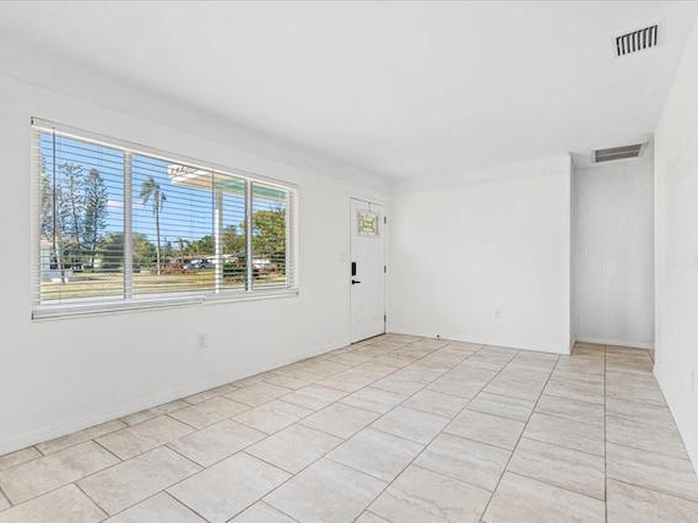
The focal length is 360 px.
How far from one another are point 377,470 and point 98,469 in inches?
63.6

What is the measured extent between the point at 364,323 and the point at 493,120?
3.37m

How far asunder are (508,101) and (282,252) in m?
2.82

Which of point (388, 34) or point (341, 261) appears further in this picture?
point (341, 261)

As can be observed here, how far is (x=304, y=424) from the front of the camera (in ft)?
8.90

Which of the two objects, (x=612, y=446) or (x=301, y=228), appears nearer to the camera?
(x=612, y=446)

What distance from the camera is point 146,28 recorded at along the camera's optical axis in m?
2.22

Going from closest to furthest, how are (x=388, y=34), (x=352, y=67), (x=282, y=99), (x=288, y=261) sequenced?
(x=388, y=34) → (x=352, y=67) → (x=282, y=99) → (x=288, y=261)

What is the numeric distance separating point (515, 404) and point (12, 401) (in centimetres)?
361

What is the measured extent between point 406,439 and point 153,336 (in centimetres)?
220

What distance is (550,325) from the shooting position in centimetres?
473

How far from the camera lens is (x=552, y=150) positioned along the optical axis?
440 cm

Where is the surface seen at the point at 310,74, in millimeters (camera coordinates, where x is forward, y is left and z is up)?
(2698, 278, 1392)

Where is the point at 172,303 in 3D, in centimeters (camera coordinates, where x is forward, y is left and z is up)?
(323, 154, -36)

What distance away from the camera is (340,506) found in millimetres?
1796

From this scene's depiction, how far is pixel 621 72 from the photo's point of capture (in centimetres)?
259

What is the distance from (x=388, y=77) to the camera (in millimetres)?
2720

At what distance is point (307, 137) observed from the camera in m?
4.07

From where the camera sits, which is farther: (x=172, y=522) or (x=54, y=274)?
(x=54, y=274)

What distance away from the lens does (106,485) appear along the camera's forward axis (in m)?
2.01

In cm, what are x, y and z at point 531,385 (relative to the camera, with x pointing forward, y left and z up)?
(348, -180, -122)

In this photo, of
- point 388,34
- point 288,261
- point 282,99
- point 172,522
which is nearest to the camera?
point 172,522

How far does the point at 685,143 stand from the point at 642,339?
12.1 ft
